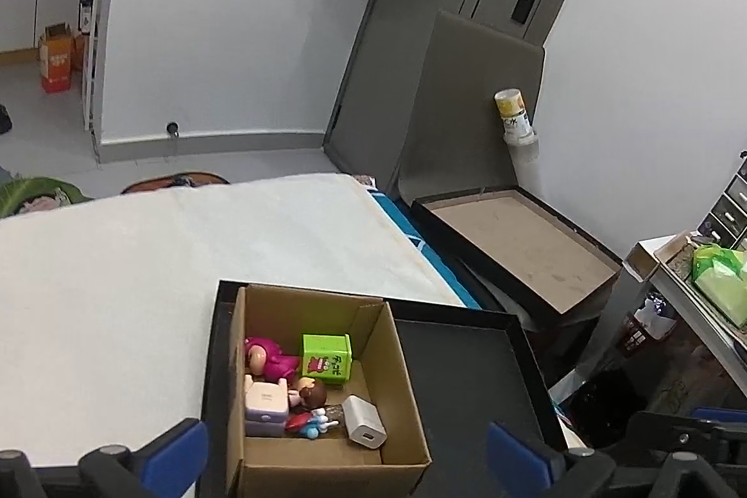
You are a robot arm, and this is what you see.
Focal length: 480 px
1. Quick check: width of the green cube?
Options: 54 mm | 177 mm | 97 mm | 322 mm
54 mm
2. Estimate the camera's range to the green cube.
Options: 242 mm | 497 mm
497 mm
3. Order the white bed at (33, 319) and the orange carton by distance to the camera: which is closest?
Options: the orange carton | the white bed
the white bed
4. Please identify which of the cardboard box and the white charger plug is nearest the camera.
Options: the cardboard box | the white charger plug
the cardboard box
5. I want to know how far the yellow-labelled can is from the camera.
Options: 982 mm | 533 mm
982 mm
